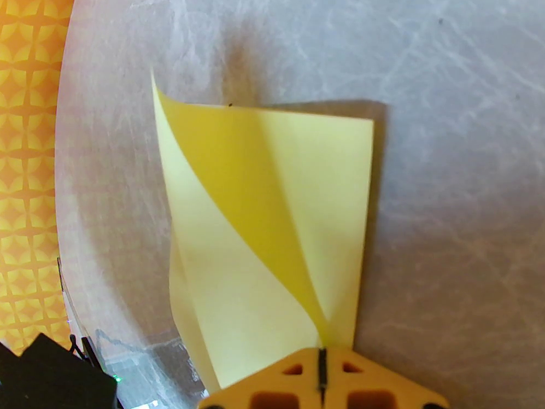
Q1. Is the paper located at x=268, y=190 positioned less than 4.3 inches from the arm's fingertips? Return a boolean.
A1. true

